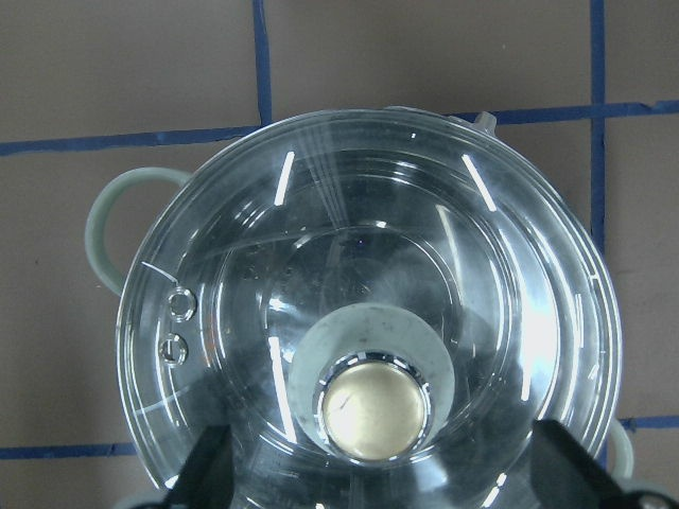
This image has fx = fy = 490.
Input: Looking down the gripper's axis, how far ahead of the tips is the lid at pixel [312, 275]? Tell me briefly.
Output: 11.4 cm.
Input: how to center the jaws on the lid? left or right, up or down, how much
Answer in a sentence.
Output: Shift it 2.9 cm to the left and 3.7 cm up.
